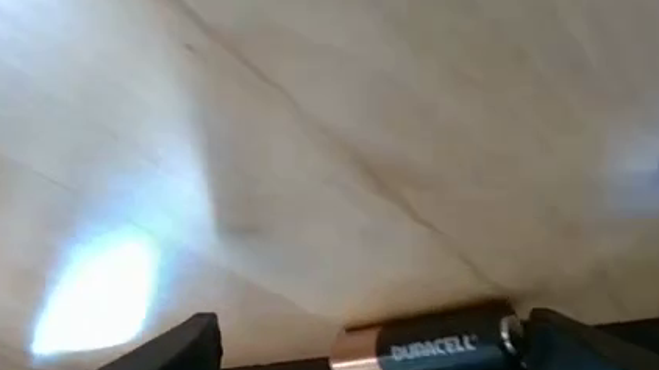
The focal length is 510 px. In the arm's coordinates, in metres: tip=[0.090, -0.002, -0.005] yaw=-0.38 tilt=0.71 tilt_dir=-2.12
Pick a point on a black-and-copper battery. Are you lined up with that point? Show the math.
Black-and-copper battery: pixel (448, 342)
Going straight down, the gripper lands at: (384, 293)
Error right in the image ≈ 0.016 m
Error up in the image ≈ -0.009 m
Image right, in the arm's axes = (cos(yaw), sin(yaw)) = (cos(-0.38), sin(-0.38)) = (0.929, -0.371)
Image up, in the arm's axes = (-sin(yaw), cos(yaw)) = (0.371, 0.929)
Move = error right * image right + error up * image up = 0.016 * (0.929, -0.371) + (-0.009) * (0.371, 0.929) = (0.012, -0.014) m
Target = tip + move = (0.090, -0.002) + (0.012, -0.014) = (0.102, -0.016) m
Length of the move = sqrt(0.012^2 + (-0.014)^2) = 0.018 m
Lined up (within 0.02 m)? 0.018 < 0.02, so yes
